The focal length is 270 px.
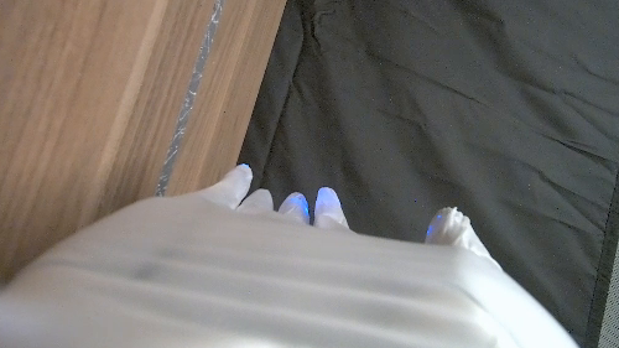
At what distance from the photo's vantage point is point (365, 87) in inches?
21.35

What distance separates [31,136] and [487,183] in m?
0.658

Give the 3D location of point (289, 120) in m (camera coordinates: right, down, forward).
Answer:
(-0.038, -0.094, 0.524)

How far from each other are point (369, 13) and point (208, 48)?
16.06 inches

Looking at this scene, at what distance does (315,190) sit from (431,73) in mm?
327

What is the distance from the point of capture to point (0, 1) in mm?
99

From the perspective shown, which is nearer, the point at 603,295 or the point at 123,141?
the point at 123,141

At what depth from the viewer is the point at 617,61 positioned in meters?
0.609

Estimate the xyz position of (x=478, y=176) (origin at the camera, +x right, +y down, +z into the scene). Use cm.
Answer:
(35.0, 0.5, 56.0)

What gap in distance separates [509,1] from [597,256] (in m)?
0.547

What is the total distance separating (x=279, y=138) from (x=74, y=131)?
1.257ft

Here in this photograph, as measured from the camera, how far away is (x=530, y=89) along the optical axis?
1.907 ft

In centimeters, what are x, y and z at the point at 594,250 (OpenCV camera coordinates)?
(61.9, 15.4, 58.0)

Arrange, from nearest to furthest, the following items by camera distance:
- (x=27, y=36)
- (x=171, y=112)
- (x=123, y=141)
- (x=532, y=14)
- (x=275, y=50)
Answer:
1. (x=27, y=36)
2. (x=123, y=141)
3. (x=171, y=112)
4. (x=275, y=50)
5. (x=532, y=14)

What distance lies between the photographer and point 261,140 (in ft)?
1.694

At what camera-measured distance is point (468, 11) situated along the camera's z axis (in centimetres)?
57.7

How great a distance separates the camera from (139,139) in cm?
20.0

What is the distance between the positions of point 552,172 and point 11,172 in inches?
31.23

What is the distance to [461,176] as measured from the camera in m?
0.556

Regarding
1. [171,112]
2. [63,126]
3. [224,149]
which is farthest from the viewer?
[224,149]

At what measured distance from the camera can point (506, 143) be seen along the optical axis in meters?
0.570

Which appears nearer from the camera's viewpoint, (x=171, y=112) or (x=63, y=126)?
(x=63, y=126)

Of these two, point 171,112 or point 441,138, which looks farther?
point 441,138
